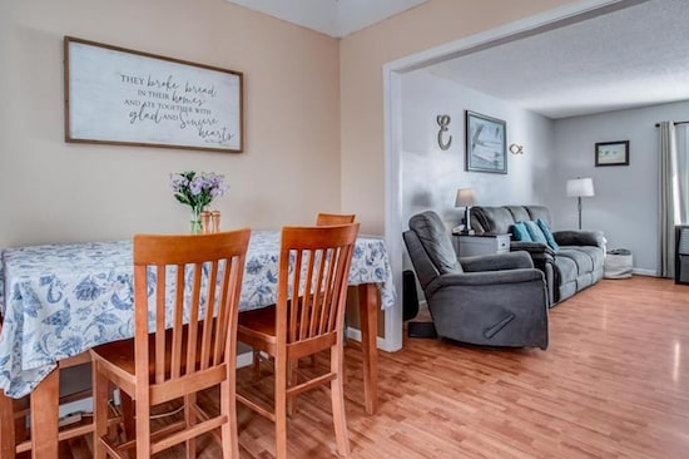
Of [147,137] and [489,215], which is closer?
[147,137]

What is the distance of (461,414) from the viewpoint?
2105 millimetres

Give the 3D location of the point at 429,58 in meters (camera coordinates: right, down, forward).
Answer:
(0.54, -1.11, 2.63)

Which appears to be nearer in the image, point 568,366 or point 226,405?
point 226,405

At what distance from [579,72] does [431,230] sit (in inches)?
102

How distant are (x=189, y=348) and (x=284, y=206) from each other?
170cm

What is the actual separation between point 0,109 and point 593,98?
6022 millimetres

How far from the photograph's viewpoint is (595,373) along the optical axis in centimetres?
261

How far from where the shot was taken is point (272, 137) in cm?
281

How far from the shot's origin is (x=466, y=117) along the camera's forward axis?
4744 millimetres

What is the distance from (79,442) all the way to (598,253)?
5.50 m

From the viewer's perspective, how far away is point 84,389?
2.08 metres

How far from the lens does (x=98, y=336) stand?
4.26 feet

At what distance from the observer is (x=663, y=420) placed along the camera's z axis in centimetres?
205

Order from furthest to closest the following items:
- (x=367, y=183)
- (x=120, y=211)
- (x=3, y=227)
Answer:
(x=367, y=183) → (x=120, y=211) → (x=3, y=227)

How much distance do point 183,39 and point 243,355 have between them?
2.02 meters

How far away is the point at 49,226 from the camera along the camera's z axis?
6.44 feet

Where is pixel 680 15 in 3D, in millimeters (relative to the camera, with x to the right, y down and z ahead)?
(2447, -1559, 3008)

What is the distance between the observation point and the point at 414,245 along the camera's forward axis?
3172mm

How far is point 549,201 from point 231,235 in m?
6.63

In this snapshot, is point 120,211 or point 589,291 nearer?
point 120,211

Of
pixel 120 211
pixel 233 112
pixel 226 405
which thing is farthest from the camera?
pixel 233 112

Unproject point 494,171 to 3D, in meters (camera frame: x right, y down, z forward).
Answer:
(1.89, -0.74, 5.20)
